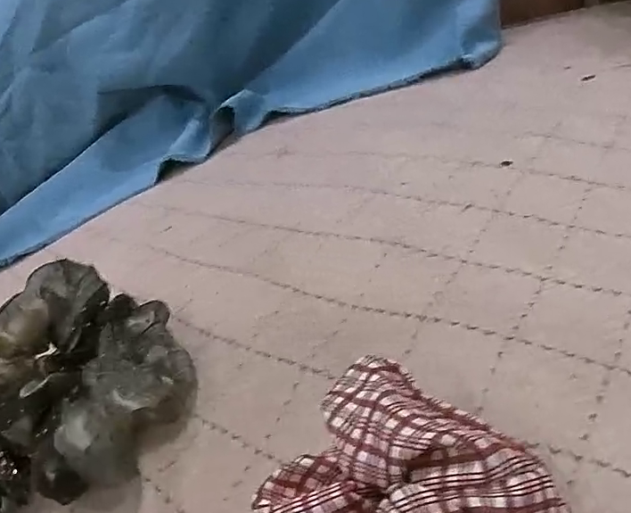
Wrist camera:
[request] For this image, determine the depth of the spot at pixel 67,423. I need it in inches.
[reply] 7.1 in.
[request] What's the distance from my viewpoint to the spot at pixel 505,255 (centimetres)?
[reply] 20.3 cm.
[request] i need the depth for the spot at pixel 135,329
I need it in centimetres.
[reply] 22.1 cm.
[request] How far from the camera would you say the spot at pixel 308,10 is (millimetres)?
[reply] 465 mm.
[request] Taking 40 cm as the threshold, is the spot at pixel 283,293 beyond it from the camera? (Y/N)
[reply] N.
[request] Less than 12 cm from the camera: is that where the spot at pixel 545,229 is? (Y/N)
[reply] N.
